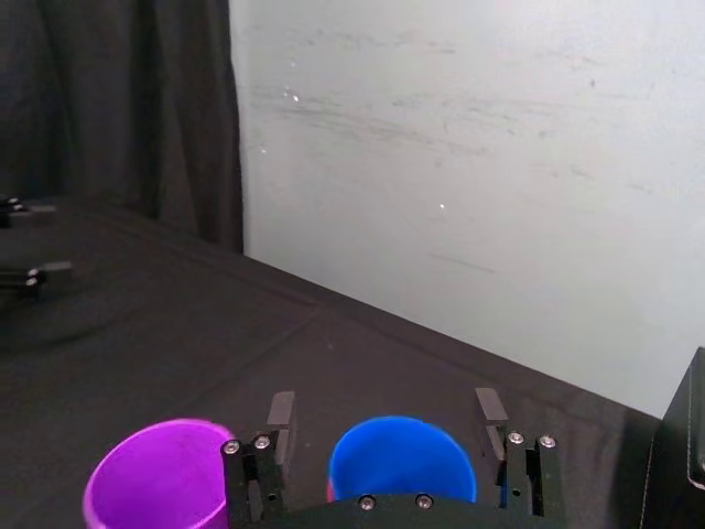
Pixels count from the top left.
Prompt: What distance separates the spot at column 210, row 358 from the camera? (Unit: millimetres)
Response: Looks like 392 mm.

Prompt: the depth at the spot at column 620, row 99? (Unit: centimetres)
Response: That's 54.2 cm.

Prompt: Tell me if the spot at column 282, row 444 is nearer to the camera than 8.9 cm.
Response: No

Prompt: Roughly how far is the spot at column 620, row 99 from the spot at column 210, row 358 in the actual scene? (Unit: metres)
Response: About 0.571 m.

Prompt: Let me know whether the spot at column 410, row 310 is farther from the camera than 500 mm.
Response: Yes

